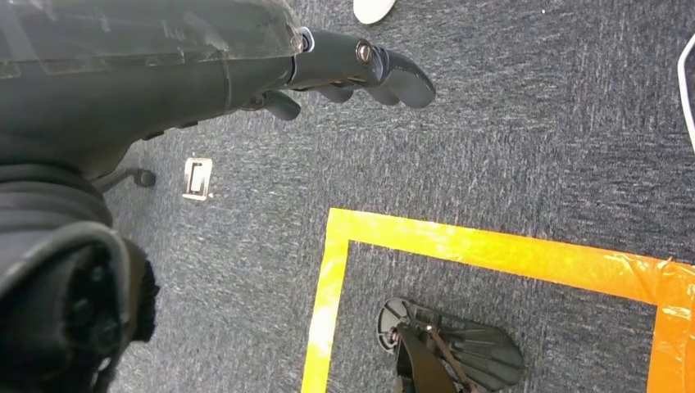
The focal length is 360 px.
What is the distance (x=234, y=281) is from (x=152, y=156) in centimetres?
22.2

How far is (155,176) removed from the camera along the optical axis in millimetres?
489

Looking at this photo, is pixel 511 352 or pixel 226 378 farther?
pixel 226 378

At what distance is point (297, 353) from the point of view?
1.239 ft

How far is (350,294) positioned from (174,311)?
0.818ft

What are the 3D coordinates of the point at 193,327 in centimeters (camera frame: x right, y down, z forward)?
(-19.3, 16.0, 44.2)

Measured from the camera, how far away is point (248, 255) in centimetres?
41.4

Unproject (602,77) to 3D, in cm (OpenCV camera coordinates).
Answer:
(21.0, -10.0, 28.9)

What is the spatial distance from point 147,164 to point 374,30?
357 millimetres

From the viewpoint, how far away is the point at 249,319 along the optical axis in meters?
0.405

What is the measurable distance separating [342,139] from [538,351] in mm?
266

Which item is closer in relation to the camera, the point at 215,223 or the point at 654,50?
the point at 654,50

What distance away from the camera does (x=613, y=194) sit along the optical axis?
281mm

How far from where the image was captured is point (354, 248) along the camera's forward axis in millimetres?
364

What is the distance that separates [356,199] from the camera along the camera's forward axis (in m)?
0.368

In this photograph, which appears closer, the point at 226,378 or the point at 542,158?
the point at 542,158

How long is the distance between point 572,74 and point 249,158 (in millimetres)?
338

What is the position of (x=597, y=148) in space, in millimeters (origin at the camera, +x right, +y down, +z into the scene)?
(204, -41, 287)

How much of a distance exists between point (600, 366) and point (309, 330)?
10.18 inches

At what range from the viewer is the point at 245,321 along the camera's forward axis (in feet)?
1.336

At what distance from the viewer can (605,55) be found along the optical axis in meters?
0.289
